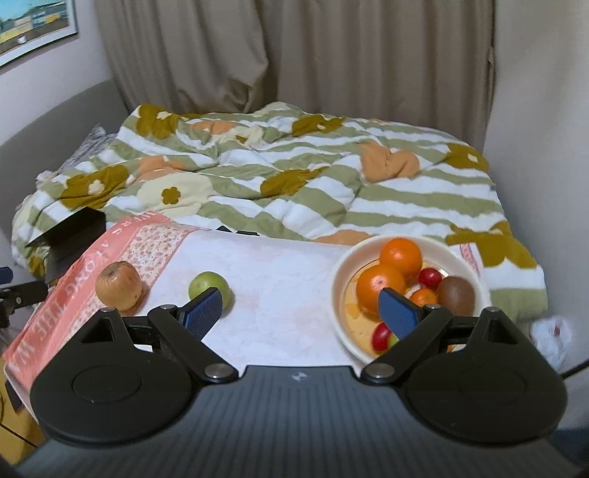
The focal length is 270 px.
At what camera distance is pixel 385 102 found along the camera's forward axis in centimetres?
124.1

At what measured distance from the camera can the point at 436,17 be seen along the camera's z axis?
86.3 cm

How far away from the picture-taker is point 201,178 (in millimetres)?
839

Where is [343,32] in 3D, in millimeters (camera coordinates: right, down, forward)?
(212, -910, 1042)

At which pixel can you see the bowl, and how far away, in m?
(341,283), 0.328 m

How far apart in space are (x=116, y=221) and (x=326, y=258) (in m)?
0.781

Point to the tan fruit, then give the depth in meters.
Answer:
(119,286), 0.299 meters

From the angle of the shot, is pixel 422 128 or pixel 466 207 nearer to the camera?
pixel 466 207

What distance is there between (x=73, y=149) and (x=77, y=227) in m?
0.697

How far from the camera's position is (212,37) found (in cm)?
107.5

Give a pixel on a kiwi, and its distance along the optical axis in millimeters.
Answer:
[457,295], 271 millimeters

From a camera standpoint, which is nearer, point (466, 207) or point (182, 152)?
point (466, 207)

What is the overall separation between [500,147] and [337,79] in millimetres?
847

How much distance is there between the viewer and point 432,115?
4.037ft

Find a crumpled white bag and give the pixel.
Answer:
(552,335)

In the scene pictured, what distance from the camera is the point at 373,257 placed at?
0.357 meters

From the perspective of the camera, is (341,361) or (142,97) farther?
(142,97)

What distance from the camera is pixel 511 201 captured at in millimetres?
830

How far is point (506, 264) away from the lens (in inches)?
16.87

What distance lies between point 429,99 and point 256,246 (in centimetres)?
125.2

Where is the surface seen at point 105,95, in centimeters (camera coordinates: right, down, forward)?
(-117.5, -79.9, 123.0)
